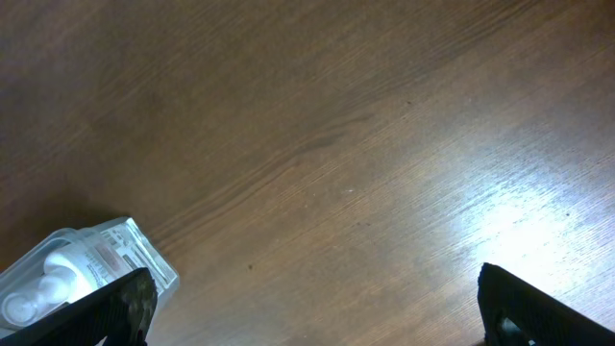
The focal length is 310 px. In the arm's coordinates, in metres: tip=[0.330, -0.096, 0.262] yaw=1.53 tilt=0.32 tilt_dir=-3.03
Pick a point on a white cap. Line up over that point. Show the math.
White cap: at (33, 302)
Spot straight below the gripper: (317, 175)
Gap right in the image: about -0.249 m
Gap up in the image: about -0.103 m
Image right, in the arm's axes = (cos(yaw), sin(yaw)) = (cos(1.53), sin(1.53)) = (0.041, 0.999)
Image up, in the arm's axes = (-sin(yaw), cos(yaw)) = (-0.999, 0.041)
Move = gap right * image right + gap up * image up = -0.249 * (0.041, 0.999) + (-0.103) * (-0.999, 0.041) = (0.093, -0.253) m
Goal = tip + move = (0.330, -0.096) + (0.093, -0.253) = (0.423, -0.349) m
Length of the move = sqrt(0.093^2 + (-0.253)^2) = 0.270 m
Already lined up (within 0.02 m)? 0.270 >= 0.02, so no
